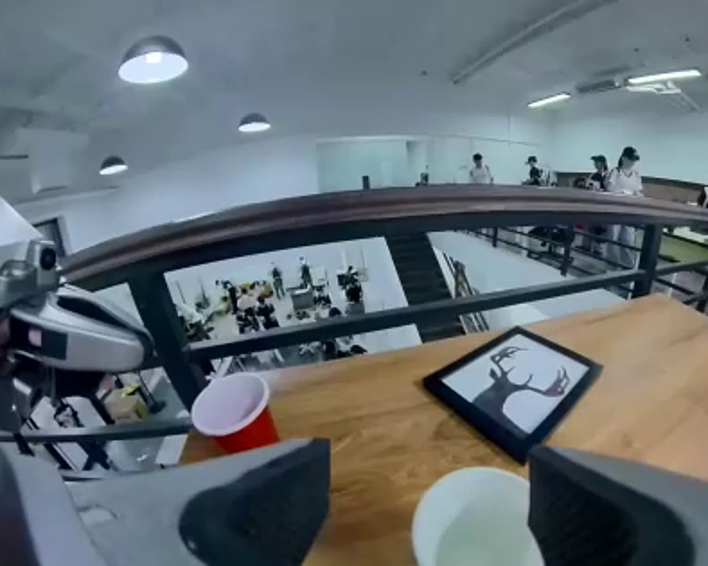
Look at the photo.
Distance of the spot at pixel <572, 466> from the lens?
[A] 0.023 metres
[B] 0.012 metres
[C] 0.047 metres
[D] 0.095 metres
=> C
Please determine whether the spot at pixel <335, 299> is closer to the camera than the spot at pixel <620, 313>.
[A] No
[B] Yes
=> A
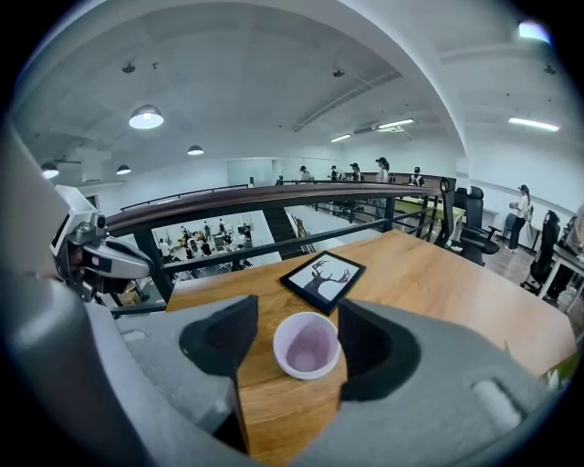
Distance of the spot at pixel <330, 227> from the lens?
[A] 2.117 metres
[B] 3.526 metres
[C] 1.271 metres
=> B
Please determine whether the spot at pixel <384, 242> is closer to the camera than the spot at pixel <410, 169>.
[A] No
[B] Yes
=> B
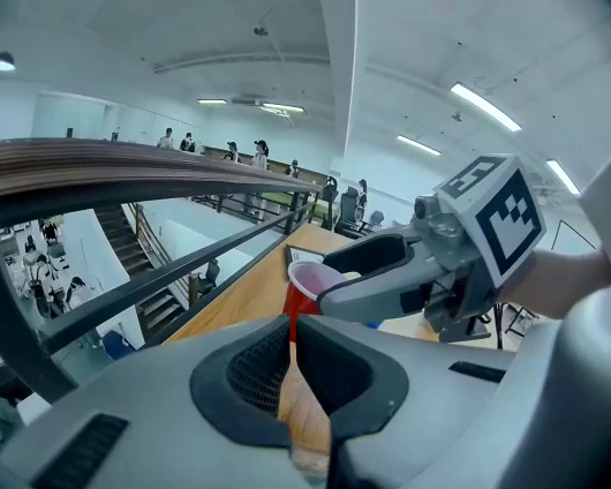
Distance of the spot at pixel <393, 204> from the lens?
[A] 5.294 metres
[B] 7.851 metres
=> A
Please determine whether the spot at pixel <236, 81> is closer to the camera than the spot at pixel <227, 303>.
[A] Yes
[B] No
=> B
